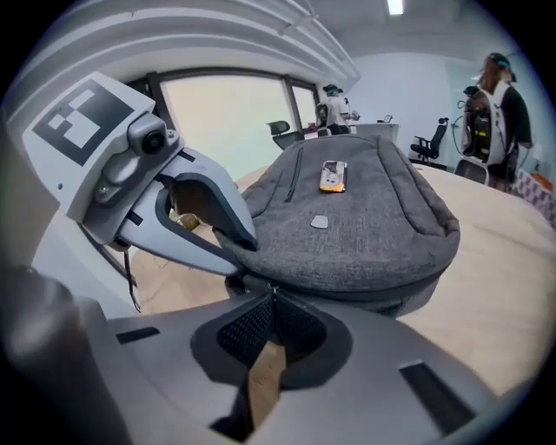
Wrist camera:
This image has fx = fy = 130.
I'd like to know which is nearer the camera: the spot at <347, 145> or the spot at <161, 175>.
The spot at <347, 145> and the spot at <161, 175> differ in depth, and the closer of them is the spot at <161, 175>.
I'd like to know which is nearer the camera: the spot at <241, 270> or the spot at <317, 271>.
The spot at <241, 270> and the spot at <317, 271> differ in depth, and the closer of them is the spot at <317, 271>.
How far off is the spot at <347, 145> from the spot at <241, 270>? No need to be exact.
The spot at <241, 270> and the spot at <347, 145> are 31 centimeters apart.
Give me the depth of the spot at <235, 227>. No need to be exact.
The camera sees the spot at <235, 227> at a depth of 11 centimeters.
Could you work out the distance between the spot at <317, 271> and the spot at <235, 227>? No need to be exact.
Measured point to point, the spot at <317, 271> and the spot at <235, 227> are 8 centimeters apart.
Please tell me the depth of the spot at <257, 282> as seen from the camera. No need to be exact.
The photo places the spot at <257, 282> at a depth of 10 centimeters.
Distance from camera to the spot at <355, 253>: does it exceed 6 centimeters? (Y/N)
Y.
